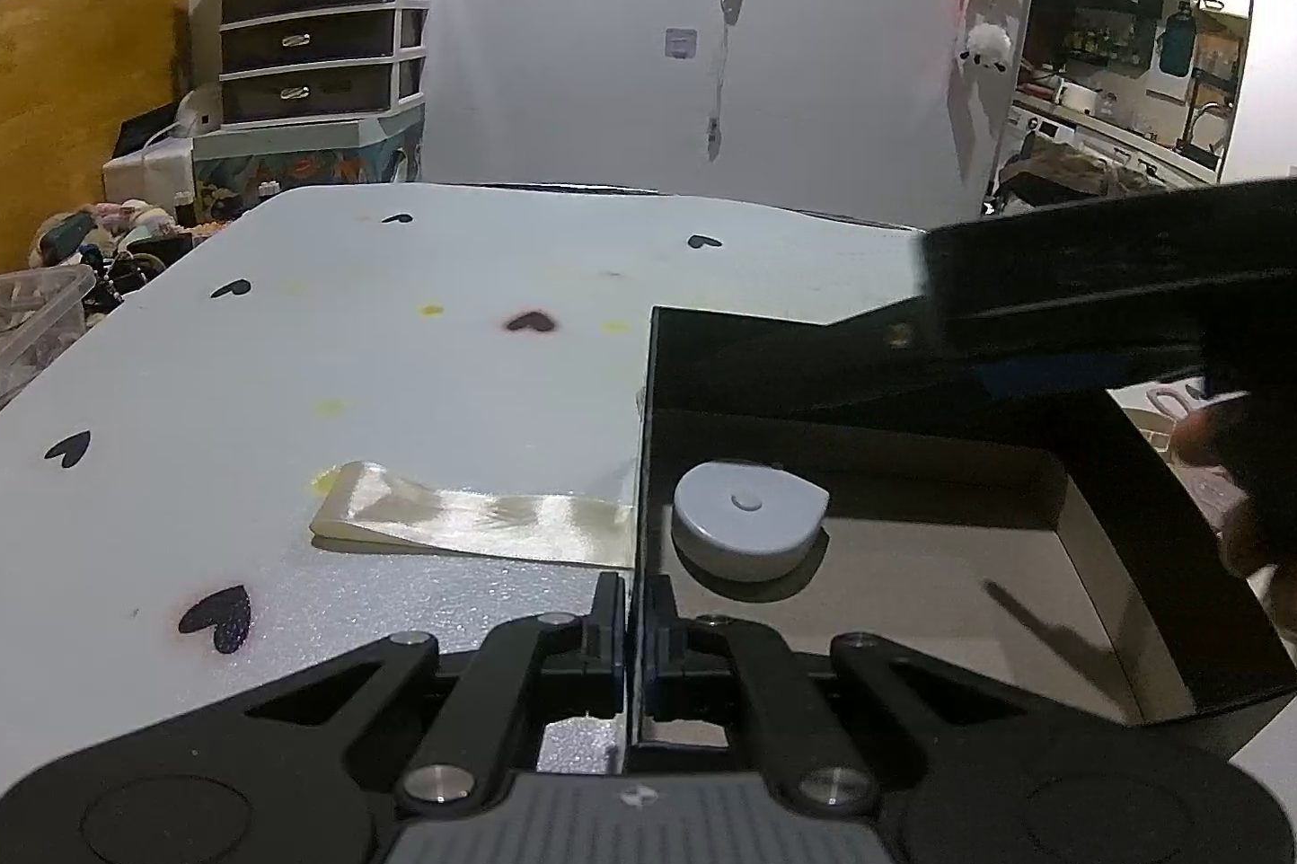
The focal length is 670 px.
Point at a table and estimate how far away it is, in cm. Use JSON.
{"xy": [324, 362], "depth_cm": 32.9}
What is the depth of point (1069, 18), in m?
2.466
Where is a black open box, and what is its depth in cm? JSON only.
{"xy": [926, 559], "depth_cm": 24.6}
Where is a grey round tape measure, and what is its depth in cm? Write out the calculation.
Position in the image: (747, 515)
Edge pixels: (671, 515), (823, 532)
Span in pixels = √((823 - 671)² + (532 - 515)²) = 153 px
True span ≈ 5.5 cm
Depth = focal length × true span / span in pixels = 670 × 5.5 / 153 = 24.1 cm
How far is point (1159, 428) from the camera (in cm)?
30.2
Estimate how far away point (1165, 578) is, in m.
0.192
